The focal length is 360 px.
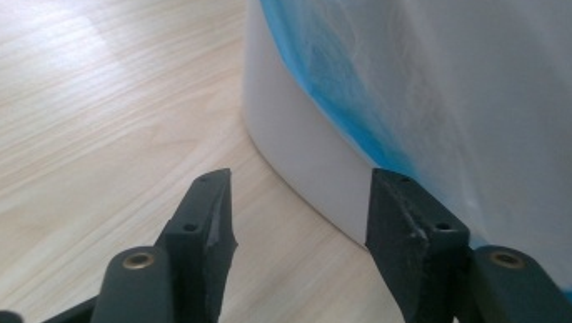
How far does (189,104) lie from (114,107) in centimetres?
4.2

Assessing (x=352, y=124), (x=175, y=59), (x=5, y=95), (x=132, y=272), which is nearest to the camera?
(x=132, y=272)

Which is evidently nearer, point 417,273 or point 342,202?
point 417,273

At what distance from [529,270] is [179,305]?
0.221 feet

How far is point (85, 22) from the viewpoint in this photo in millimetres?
238

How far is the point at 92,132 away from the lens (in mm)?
188

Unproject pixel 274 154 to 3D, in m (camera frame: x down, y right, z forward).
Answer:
(-0.004, -0.006, 0.187)

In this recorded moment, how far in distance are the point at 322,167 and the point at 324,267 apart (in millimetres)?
47

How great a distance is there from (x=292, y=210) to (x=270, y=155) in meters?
0.03

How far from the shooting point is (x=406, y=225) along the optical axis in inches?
3.25

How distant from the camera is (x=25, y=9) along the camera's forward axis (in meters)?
0.24

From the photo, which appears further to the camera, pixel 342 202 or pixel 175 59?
pixel 175 59

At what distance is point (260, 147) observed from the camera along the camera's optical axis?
195 millimetres

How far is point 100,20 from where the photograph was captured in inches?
9.53

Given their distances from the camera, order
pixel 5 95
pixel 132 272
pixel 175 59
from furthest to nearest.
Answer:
pixel 175 59 > pixel 5 95 > pixel 132 272

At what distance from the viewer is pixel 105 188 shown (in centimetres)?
17.0

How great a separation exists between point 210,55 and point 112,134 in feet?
0.29

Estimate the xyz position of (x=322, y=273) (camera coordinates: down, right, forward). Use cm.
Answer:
(5.2, 1.7, 16.6)

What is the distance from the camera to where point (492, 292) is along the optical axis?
0.204 feet

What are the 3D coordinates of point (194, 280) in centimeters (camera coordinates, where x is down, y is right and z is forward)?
(2.5, -1.9, 7.3)

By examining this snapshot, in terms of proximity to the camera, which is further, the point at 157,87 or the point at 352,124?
the point at 157,87

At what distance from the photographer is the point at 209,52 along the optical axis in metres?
0.24
